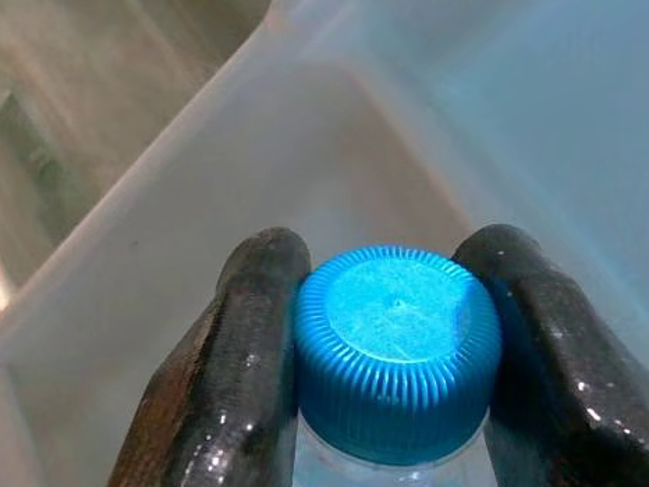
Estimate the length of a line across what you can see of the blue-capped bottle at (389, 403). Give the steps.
True size ~ 2.5 cm
Edges: (300, 403), (488, 403)
Size in pixels = 488 - 300 = 188 px
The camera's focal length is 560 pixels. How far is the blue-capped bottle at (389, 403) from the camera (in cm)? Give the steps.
Depth = focal length * true size / size in pixels = 560 * 2.5 / 188 = 7.4 cm
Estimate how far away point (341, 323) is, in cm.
7.6
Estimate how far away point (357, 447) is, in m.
0.074
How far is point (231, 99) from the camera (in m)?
0.192
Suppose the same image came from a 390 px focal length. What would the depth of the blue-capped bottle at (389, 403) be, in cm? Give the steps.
Depth = focal length * true size / size in pixels = 390 * 2.5 / 188 = 5.2 cm
